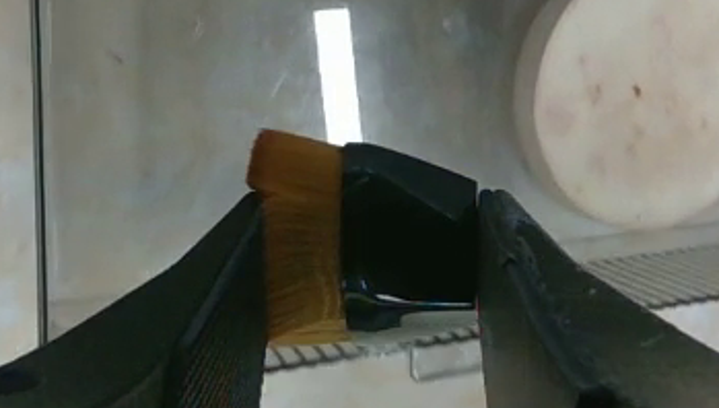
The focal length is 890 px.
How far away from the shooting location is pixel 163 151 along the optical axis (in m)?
0.30

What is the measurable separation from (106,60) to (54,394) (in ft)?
0.76

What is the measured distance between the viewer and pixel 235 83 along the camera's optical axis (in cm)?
30.2

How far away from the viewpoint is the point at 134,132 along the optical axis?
0.29 metres

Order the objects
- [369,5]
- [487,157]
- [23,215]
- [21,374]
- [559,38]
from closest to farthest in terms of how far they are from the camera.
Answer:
[21,374] < [559,38] < [23,215] < [369,5] < [487,157]

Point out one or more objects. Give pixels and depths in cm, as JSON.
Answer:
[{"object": "beige round disc", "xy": [637, 93], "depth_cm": 27.3}]

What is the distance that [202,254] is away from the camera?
114 mm

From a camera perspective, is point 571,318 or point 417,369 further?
point 417,369

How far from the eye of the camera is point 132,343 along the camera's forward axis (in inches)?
3.43

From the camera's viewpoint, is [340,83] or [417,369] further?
[417,369]

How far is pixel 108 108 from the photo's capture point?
0.950ft

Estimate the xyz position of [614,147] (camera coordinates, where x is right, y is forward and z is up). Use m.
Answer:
(0.079, 0.273, 0.018)

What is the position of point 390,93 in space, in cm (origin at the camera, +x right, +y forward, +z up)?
(1.1, 32.1, 4.0)

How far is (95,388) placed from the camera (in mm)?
73

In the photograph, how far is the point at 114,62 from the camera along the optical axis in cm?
28.8

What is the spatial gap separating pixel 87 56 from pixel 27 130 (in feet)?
0.10

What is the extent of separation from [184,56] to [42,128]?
5.1cm

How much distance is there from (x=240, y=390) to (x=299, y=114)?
8.22 inches
